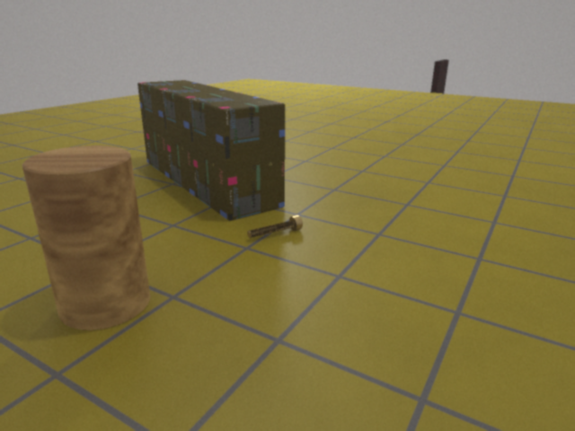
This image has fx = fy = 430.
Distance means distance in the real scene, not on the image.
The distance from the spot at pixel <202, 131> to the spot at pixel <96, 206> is 14 cm.
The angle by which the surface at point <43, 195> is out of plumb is 0 deg.
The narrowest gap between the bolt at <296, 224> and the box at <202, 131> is 3 cm.
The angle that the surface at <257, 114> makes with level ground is 90 deg.
